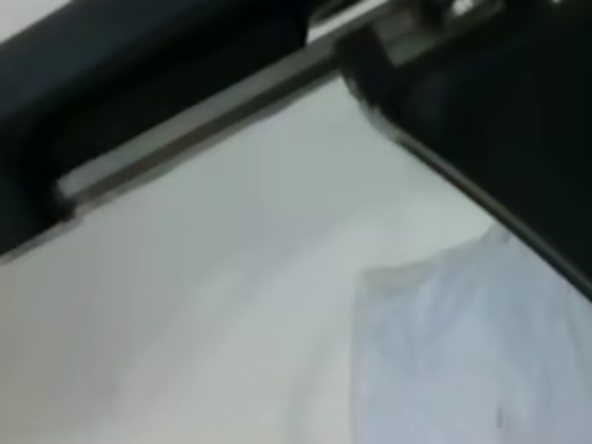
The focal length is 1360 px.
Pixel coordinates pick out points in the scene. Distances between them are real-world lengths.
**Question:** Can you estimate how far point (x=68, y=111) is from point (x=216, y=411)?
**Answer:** Close to 26.6 cm.

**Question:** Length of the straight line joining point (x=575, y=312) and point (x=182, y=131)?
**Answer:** About 21.7 cm apart.

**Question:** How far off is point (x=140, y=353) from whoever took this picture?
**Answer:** Somewhere near 41.8 cm.

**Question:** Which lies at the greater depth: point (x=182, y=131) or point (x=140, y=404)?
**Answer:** Point (x=140, y=404) is more distant.

